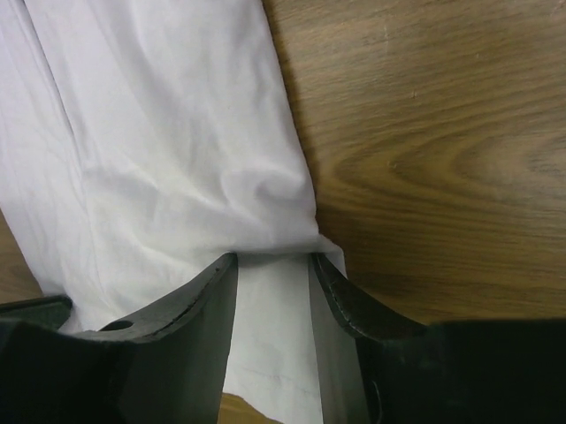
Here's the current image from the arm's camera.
> Measure the sideways offset of the white cloth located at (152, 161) from the jaws.
58 mm to the left
> What's the forward offset of the white cloth from the fingertips along the tool axis?
45 mm
